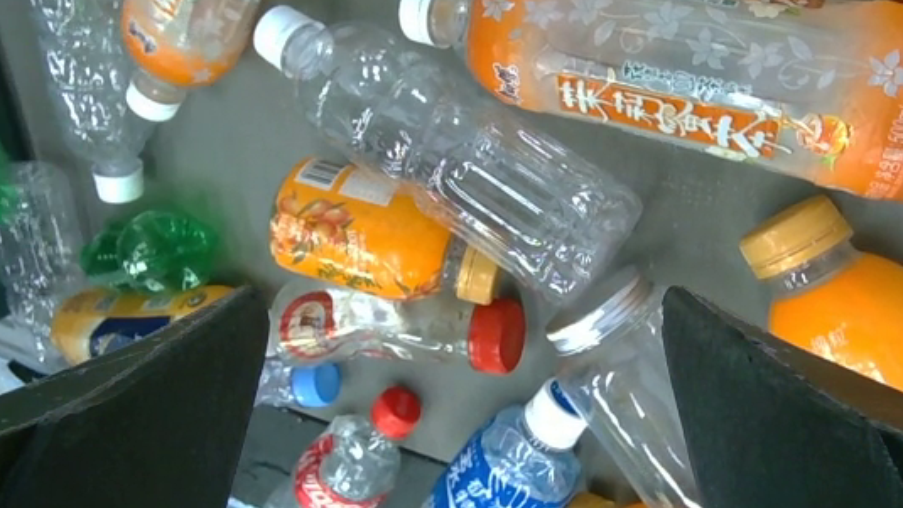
Would the blue-labelled bottle at (x=481, y=498) remain out of reach after the fingertips travel 200 mm straight toward it? Return a boolean.
true
Which lateral side of the small red-capped bottle at (x=338, y=476), as seen in the photo, are the fingertips on?
right
To bring the small red-capped bottle at (x=338, y=476) to the orange-labelled bottle at (x=701, y=86), should the robot move it toward the left or the right side of the image?
right
The blue-labelled bottle at (x=481, y=498) is the goal: which vertical direction on screen gets the orange-labelled bottle at (x=701, y=86) there?
down
hey, quick one: if someone slid the orange-labelled bottle at (x=701, y=86) over to the blue-labelled bottle at (x=481, y=498), would it be getting closer to the camera or farther from it?
farther
Along the camera's depth axis, is the small red-capped bottle at (x=338, y=476) farther or closer than the orange-labelled bottle at (x=701, y=86)?
farther
